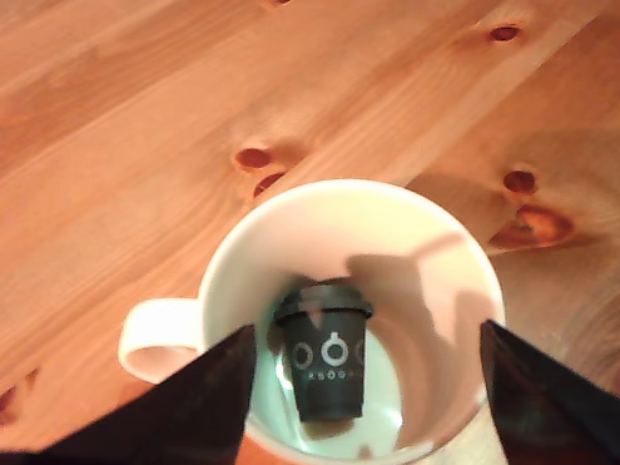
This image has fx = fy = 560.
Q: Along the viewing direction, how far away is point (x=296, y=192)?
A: The depth is 171 mm.
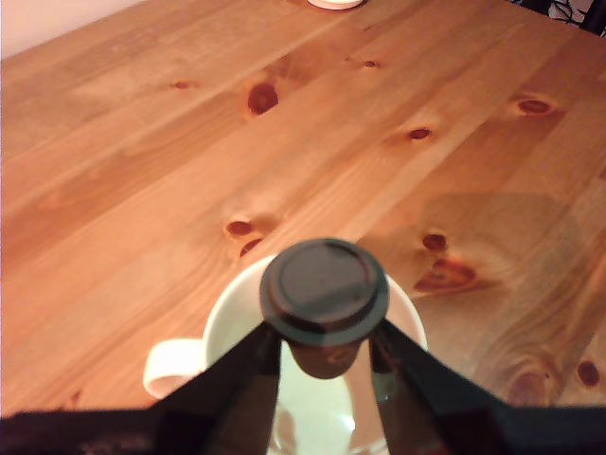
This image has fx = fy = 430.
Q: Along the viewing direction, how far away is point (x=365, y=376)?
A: The depth is 211 mm.
